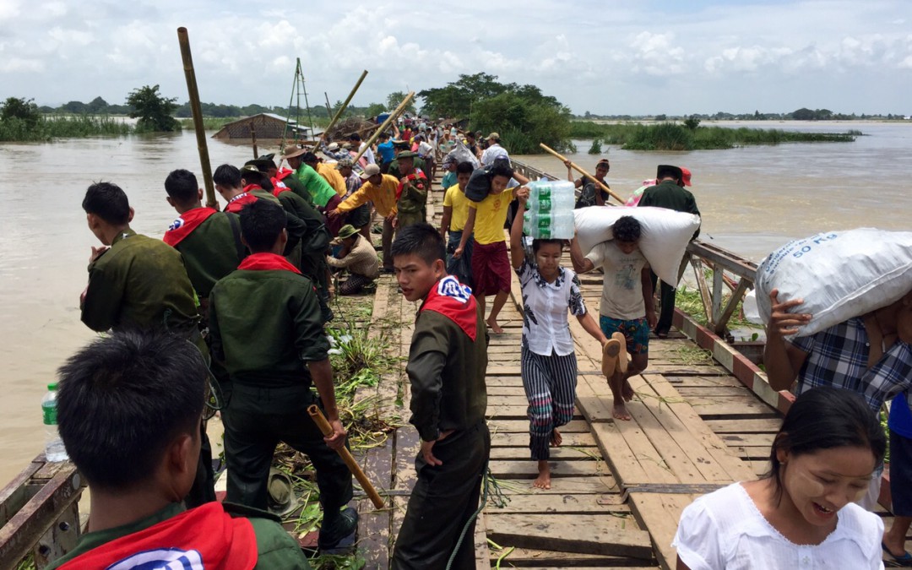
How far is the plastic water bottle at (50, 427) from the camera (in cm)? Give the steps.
Endpoints: (48, 383), (59, 462)
Real span ≈ 38.7 cm
Span in pixels = sqrt((59 - 48)^2 + (462 - 383)^2) = 80 px
Focal length ≈ 640 px
Distance from the camera = focal length * real span / span in pixels = 640 * 38.7 / 80 = 309.6 cm
